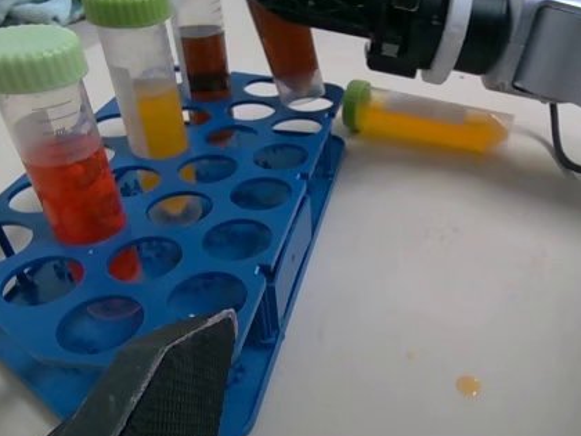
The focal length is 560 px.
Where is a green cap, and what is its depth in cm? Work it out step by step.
Position in the image: (356, 105)
Edge pixels: (346, 126), (363, 80)
Size in the image = sqrt((363 - 346)^2 + (126 - 80)^2) = 49 px
Physical size: about 3.2 cm
Depth = focal length * physical size / size in the image = 560 * 3.2 / 49 = 36.6 cm
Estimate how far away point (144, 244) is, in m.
0.22
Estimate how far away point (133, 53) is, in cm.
23.6
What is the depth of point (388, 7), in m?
0.28
